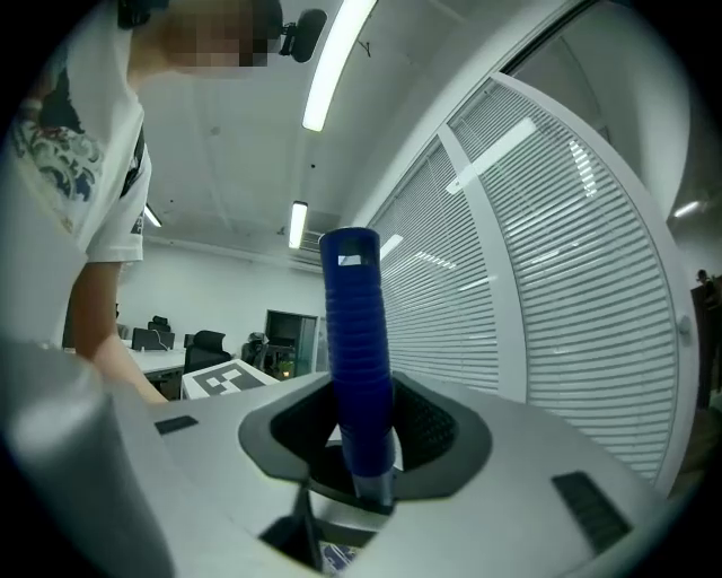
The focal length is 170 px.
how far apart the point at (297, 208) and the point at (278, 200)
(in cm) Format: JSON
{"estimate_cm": 110}
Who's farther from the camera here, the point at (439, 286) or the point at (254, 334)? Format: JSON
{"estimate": "point at (254, 334)"}
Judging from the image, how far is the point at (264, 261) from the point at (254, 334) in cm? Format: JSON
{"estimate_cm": 186}
